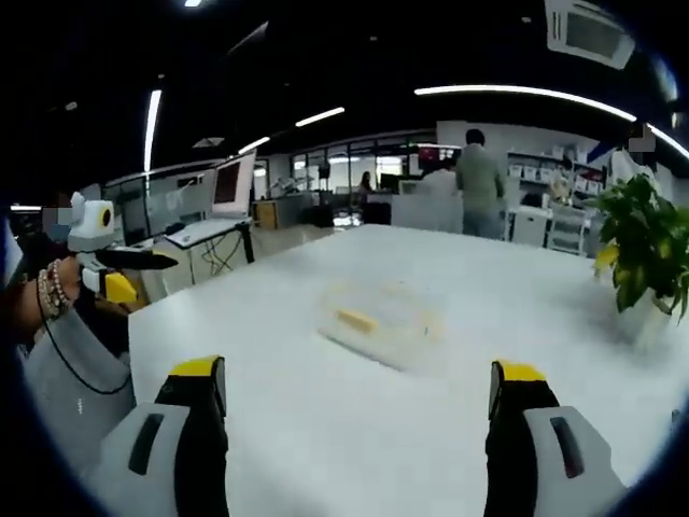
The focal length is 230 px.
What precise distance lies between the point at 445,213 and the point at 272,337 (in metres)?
1.25

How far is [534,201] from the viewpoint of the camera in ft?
12.44

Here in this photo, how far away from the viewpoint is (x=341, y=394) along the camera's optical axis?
0.25 metres

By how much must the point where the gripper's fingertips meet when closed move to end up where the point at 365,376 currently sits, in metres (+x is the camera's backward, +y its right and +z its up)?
(-0.150, 0.004, -0.097)

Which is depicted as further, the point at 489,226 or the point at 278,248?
the point at 278,248

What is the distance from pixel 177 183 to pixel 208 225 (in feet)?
19.56

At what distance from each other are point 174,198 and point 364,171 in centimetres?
525.9

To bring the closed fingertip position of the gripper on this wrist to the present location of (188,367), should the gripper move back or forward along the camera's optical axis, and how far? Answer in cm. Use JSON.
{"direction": "back", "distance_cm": 5.0}

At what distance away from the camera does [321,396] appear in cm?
24.5

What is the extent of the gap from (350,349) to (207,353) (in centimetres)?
24.6

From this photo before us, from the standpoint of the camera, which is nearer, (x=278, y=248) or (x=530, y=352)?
(x=530, y=352)

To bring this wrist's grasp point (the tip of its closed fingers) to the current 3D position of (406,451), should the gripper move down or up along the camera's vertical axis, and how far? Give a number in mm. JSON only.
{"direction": "down", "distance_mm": 135}

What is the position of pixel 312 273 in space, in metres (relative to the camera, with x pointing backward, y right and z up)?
(-0.629, -0.114, -0.030)

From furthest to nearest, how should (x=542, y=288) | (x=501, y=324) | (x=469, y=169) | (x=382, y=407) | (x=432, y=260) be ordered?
(x=469, y=169)
(x=432, y=260)
(x=542, y=288)
(x=501, y=324)
(x=382, y=407)

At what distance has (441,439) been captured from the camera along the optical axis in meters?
0.17

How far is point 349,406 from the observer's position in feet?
0.76

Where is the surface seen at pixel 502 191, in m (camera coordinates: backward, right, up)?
(-1.942, 1.552, 0.744)

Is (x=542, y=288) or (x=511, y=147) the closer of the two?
(x=542, y=288)

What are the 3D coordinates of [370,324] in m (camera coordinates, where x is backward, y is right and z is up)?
(-0.282, 0.022, -0.079)

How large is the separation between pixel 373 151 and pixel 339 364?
6188 millimetres

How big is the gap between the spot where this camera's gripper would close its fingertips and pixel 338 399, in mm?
163

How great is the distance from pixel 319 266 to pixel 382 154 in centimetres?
587.3

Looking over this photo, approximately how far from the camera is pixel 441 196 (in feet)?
4.26

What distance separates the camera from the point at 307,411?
0.730ft

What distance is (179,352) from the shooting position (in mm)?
297

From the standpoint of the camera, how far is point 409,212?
1.39 meters

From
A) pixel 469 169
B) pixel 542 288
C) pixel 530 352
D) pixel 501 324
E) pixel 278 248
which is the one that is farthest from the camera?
pixel 278 248
